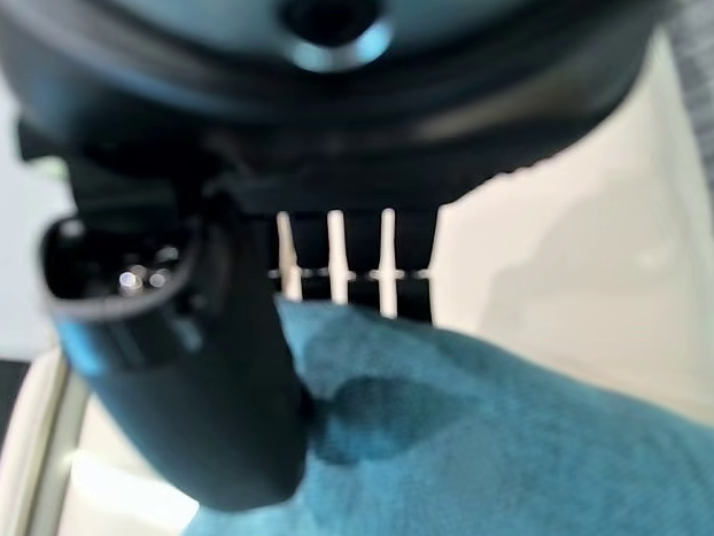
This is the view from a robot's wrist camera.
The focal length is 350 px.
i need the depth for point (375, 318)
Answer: 0.121 m
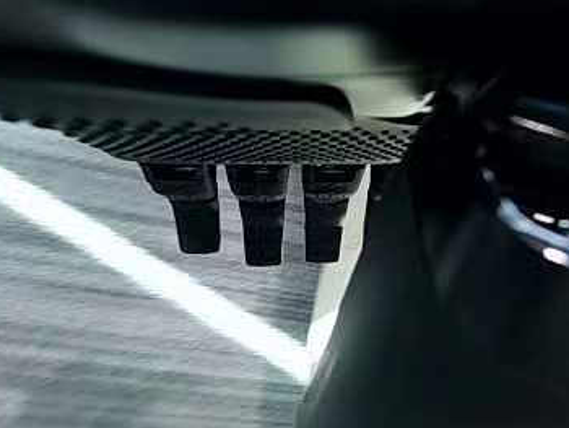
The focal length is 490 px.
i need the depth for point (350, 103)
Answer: 0.068 m
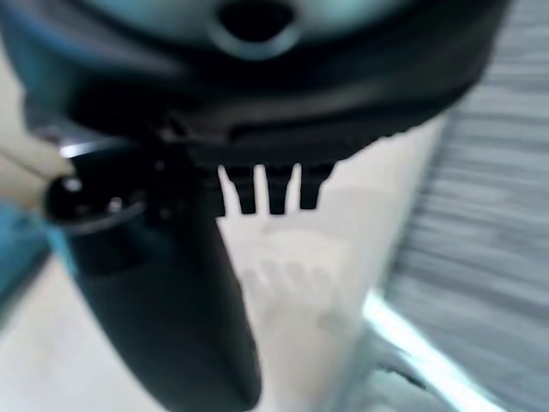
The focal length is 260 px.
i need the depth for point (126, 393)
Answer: 0.202 m
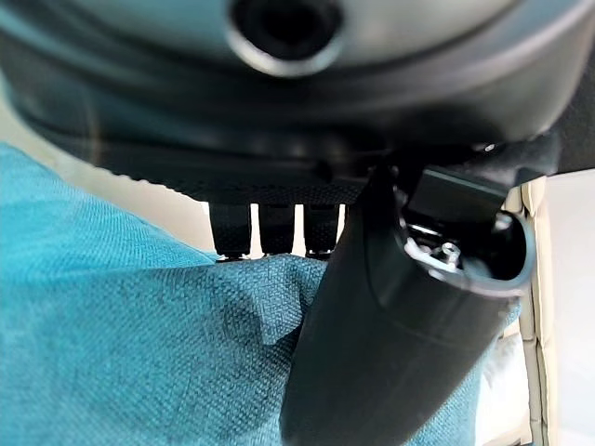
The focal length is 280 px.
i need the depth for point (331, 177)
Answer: 0.079 m
